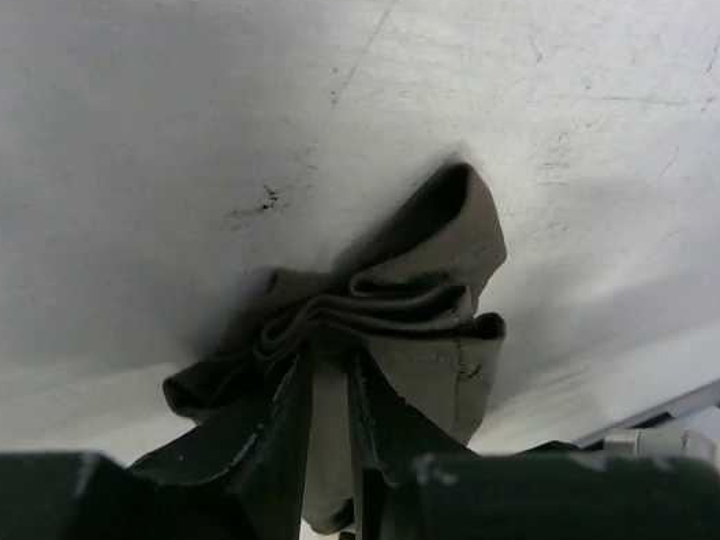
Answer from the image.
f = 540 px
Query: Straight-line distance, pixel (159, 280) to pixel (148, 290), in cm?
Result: 0.3 cm
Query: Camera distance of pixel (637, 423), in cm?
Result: 56.0 cm
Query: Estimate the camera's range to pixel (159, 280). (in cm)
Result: 11.3 cm
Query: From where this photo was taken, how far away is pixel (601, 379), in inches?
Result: 13.8 in
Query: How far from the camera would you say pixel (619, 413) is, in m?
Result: 0.475 m
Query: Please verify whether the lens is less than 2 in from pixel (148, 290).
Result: no
